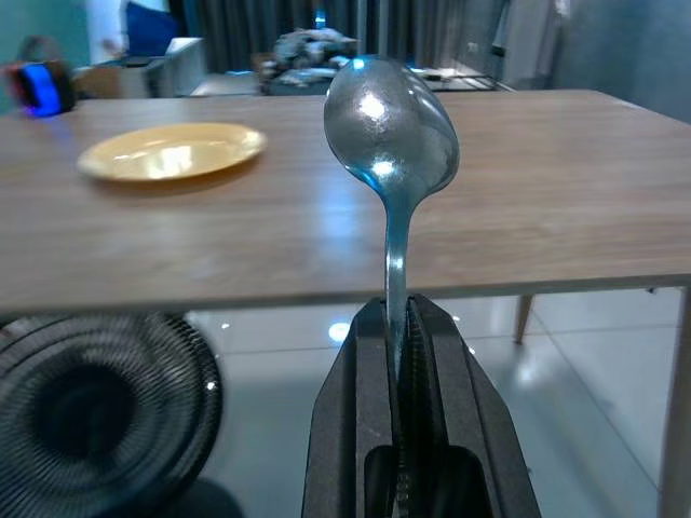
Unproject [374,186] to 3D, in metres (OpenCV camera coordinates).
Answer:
(0.008, -0.018, 0.123)

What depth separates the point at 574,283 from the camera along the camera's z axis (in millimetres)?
300

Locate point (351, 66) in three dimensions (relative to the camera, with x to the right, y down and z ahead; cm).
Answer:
(0.2, -6.7, 15.9)

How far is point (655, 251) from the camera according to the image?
329 millimetres

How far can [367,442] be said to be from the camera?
0.065 meters

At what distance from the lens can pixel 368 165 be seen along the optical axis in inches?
4.83

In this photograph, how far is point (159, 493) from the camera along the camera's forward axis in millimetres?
527

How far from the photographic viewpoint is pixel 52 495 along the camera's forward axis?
0.485m

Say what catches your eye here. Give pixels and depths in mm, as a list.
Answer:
- metal spoon (391, 135): 123 mm

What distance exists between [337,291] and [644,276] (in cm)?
21.3

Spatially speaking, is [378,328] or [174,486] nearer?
[378,328]

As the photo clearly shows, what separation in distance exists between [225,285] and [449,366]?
0.239 m

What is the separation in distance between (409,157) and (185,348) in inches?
19.51

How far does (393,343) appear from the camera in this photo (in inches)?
3.39

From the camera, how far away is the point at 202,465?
0.568 metres

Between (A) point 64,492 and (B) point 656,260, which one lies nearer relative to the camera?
(B) point 656,260

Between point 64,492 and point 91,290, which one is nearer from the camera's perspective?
point 91,290

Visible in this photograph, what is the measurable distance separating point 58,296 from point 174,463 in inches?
13.38
